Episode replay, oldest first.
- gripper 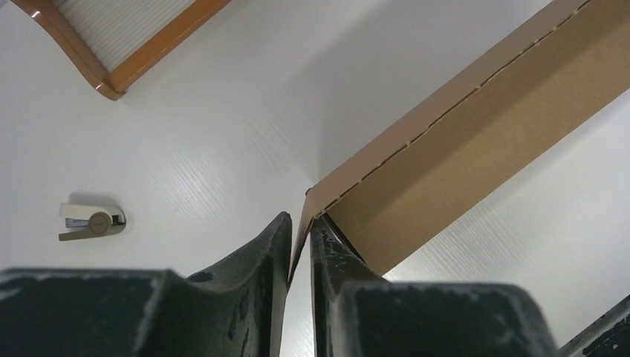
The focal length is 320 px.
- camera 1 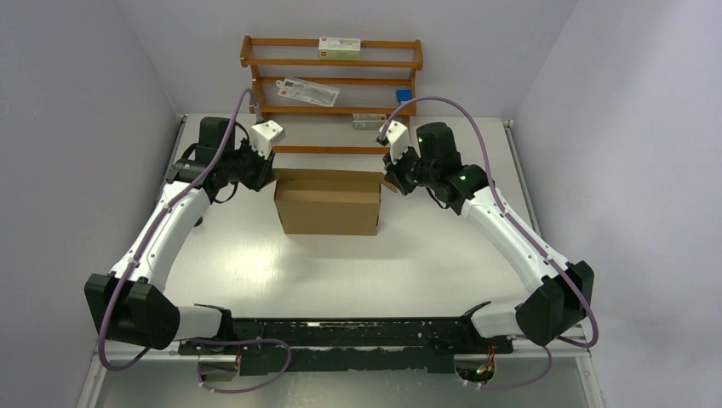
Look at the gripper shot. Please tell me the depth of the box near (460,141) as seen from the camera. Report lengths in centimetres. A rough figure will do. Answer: 17 centimetres
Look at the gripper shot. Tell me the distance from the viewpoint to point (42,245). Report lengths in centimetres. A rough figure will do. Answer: 37 centimetres
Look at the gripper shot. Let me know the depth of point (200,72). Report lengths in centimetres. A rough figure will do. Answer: 36 centimetres
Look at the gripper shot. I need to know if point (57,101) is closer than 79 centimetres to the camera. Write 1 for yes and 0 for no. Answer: 1
